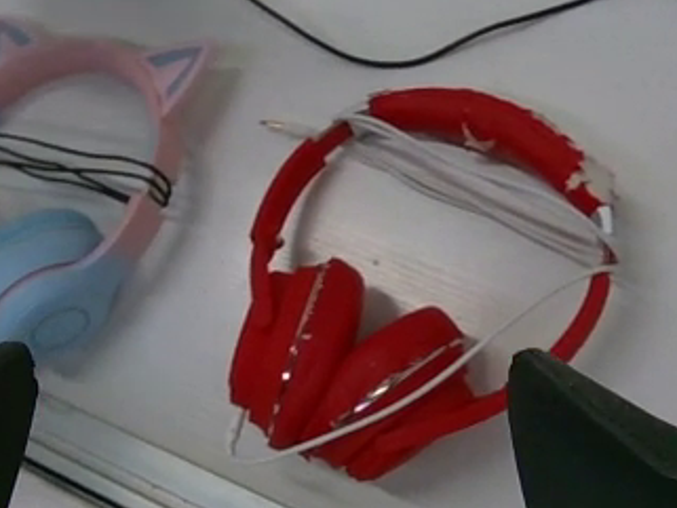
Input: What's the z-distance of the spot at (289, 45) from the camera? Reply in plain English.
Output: I'd estimate 486 millimetres.
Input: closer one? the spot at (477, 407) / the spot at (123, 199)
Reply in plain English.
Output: The spot at (477, 407) is in front.
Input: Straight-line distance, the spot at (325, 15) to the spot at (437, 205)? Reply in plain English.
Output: Around 135 millimetres, point to point.
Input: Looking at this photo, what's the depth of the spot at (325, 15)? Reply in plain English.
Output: I'd say 484 millimetres.
